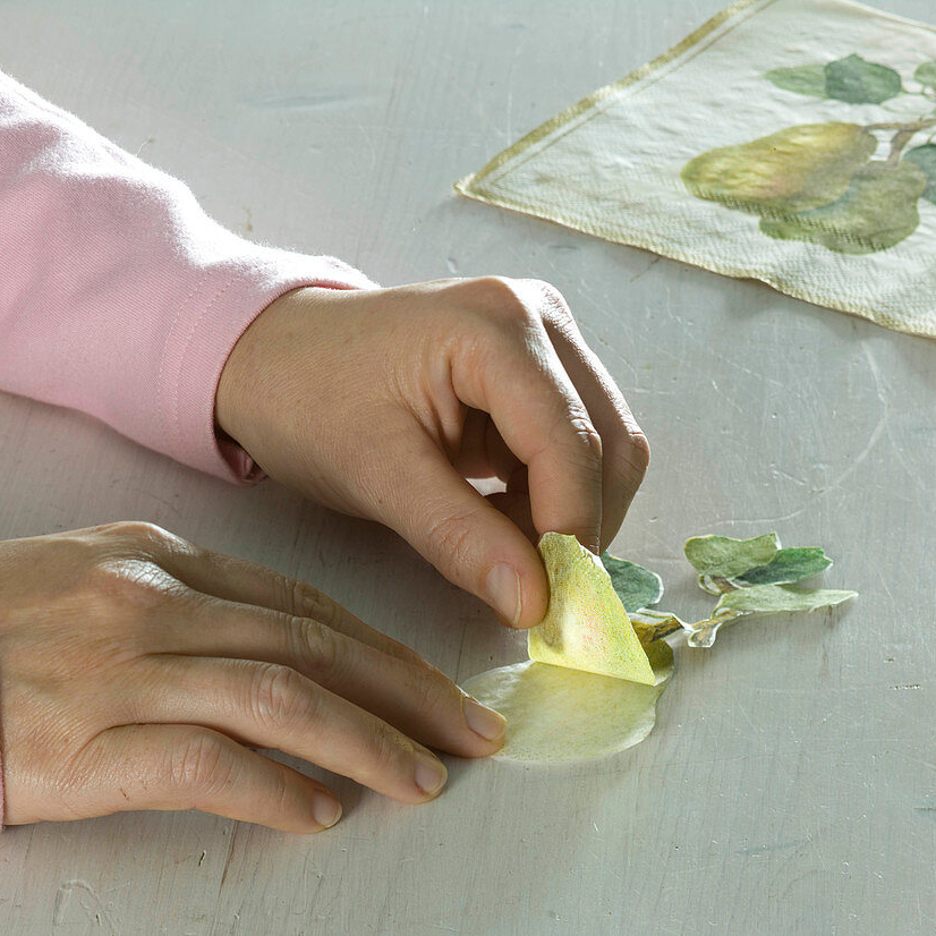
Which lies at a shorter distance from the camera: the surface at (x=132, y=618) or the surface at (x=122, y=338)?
surface at (x=132, y=618)
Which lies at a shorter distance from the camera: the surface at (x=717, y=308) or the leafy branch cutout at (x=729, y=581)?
leafy branch cutout at (x=729, y=581)
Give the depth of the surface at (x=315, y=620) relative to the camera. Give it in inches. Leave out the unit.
22.1
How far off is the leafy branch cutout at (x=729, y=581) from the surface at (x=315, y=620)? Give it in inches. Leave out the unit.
5.2
